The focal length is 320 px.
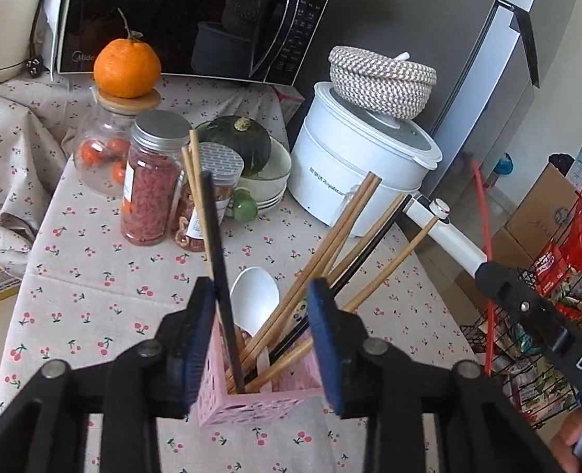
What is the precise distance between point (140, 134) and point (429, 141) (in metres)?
0.448

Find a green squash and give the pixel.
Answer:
(243, 144)

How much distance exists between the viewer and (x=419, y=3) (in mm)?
512

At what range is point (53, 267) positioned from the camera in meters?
0.264

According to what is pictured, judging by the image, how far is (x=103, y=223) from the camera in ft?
1.097

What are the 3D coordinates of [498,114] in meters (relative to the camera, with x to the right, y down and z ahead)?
(0.521, -0.281, 0.630)

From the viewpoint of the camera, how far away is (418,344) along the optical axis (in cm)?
40.6

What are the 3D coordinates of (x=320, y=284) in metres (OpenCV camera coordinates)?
(0.011, 0.018, 0.120)

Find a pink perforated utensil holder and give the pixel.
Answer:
(259, 403)

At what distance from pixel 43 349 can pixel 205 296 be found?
0.741ft

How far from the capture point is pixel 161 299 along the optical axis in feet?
1.003

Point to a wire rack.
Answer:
(579, 279)

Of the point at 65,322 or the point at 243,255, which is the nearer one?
the point at 65,322

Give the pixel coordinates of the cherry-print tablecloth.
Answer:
(107, 296)

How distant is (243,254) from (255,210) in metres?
0.064

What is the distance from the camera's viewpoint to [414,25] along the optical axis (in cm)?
54.0

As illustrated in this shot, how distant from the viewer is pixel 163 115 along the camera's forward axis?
0.277 meters

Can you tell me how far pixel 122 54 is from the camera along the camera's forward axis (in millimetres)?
273

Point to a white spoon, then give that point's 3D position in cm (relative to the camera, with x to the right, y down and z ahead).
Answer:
(257, 296), at (-2.1, 3.9, 20.4)

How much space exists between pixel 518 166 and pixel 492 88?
7.574ft

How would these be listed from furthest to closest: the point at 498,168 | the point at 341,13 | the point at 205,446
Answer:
the point at 498,168
the point at 341,13
the point at 205,446

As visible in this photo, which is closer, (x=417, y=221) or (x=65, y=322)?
(x=65, y=322)

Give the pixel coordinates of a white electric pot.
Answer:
[364,170]
